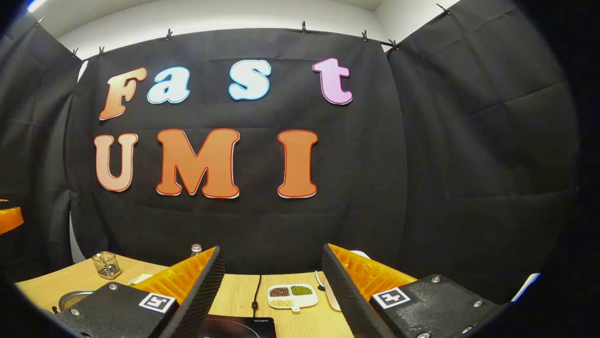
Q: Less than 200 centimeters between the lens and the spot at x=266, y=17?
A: Yes.
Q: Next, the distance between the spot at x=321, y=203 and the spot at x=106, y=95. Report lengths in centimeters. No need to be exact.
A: 121 centimeters.
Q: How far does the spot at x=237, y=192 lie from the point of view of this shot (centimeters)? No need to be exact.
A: 76 centimeters.
